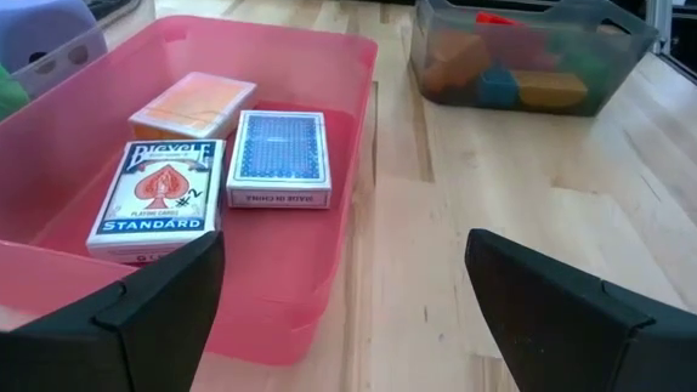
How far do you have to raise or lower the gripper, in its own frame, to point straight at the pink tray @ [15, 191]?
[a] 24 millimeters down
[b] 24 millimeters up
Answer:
a
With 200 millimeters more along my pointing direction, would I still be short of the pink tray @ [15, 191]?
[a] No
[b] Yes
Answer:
a
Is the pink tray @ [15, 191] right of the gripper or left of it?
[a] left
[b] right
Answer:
a
